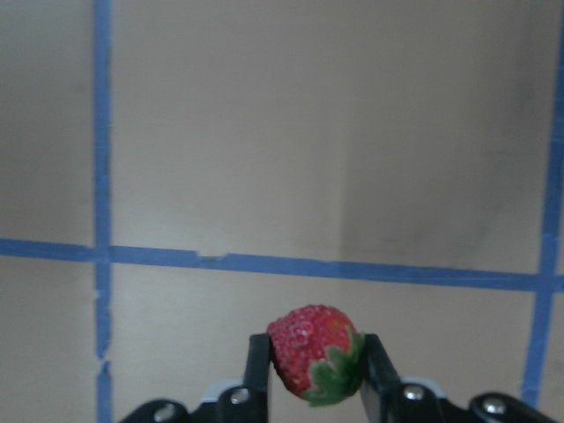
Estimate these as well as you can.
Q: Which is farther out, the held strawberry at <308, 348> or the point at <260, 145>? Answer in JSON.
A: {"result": "point at <260, 145>"}
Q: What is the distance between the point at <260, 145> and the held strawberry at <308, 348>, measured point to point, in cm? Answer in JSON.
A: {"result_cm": 12.0}
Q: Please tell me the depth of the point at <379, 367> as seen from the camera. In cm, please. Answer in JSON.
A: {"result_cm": 13.1}
